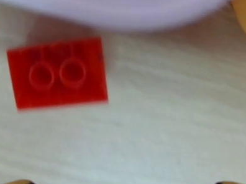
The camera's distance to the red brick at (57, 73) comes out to 12.4 centimeters.
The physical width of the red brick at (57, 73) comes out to 3.1 centimeters.
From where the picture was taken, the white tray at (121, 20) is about 7.6 centimeters away.
